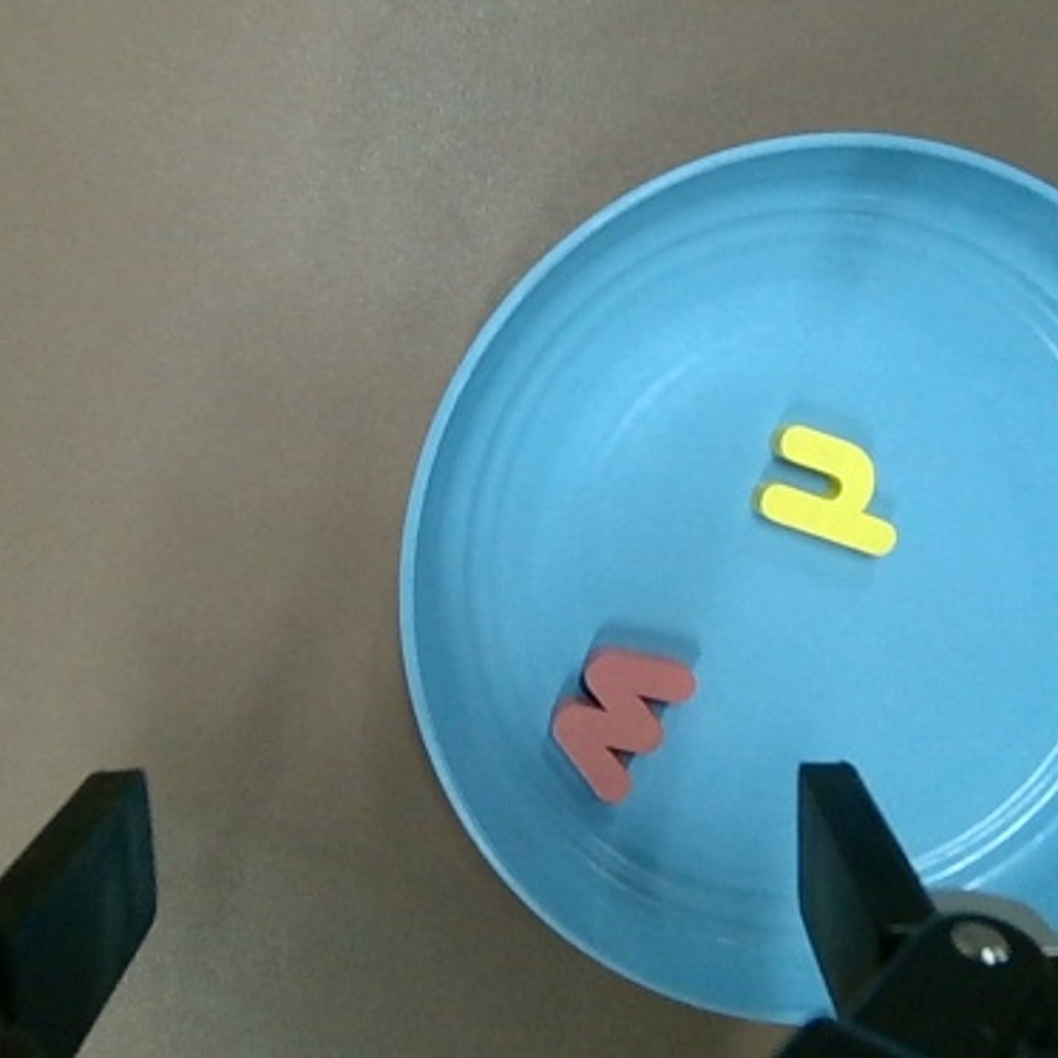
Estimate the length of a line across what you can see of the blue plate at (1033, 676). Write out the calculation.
True size ≈ 17.3 cm
Opposite edges: (712, 159), (914, 857)
Apparent size = √((914 − 712)² + (857 − 159)²) = 727 px
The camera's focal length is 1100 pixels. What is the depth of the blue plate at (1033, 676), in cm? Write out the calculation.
Distance = focal length × true size ÷ apparent size = 1100 × 17.3 ÷ 727 = 26.2 cm
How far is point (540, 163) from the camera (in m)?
0.259
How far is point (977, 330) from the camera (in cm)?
26.0
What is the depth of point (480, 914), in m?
0.261
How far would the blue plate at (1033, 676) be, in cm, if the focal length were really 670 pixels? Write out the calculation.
Distance = focal length × true size ÷ apparent size = 670 × 17.3 ÷ 727 = 15.9 cm
